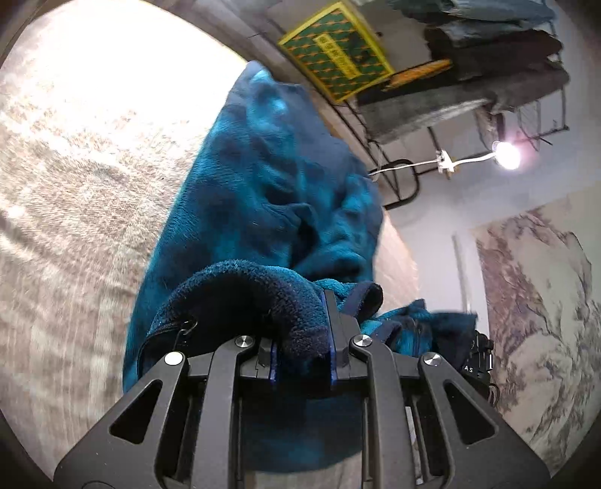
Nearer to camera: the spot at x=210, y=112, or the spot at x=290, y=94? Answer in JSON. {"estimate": "spot at x=210, y=112"}
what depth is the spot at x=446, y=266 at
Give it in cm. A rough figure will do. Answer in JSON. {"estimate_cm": 122}
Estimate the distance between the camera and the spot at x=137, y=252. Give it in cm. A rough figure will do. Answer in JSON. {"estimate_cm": 13}
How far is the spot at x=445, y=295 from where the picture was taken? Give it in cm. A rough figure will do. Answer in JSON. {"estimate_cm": 115}
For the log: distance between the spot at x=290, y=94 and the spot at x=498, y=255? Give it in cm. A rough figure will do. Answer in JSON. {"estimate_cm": 137}
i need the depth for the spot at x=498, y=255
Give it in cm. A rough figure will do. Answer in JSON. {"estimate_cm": 98}
